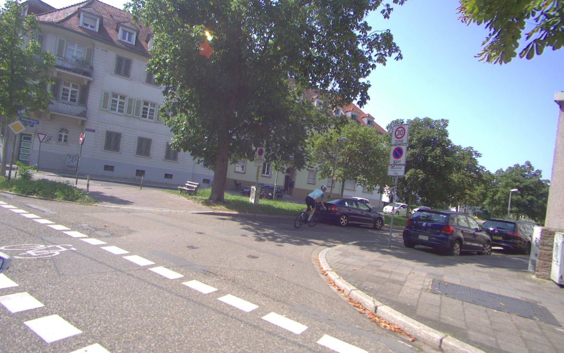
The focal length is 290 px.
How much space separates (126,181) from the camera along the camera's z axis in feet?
81.2

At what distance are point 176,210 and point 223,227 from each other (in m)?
3.76

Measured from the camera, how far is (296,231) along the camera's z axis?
10302 mm

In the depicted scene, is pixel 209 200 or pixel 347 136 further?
pixel 347 136

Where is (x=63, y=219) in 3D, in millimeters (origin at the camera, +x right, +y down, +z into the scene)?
(-5463, 832, 7215)

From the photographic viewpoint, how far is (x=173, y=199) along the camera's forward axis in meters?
14.6

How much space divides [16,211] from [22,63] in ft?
26.9

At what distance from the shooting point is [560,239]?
20.3 feet

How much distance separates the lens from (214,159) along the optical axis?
49.7 feet

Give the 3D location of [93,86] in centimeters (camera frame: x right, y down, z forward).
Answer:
(-1624, -810, 2482)

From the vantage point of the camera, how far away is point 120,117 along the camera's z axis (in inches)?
1027

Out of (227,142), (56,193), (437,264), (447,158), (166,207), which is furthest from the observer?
(447,158)

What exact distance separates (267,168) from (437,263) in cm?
2864

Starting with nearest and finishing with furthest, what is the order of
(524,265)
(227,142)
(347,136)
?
(524,265) → (227,142) → (347,136)

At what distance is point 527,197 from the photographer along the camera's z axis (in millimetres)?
38737

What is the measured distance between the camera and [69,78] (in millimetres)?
24148

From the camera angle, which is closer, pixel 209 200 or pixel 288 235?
pixel 288 235

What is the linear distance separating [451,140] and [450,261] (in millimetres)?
21030

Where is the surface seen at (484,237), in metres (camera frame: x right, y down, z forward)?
(7.04, 1.79, 10.15)

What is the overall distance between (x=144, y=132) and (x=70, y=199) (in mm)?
18770

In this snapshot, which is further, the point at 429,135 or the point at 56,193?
the point at 429,135

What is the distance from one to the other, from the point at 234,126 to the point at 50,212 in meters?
7.73

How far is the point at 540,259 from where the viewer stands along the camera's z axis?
258 inches
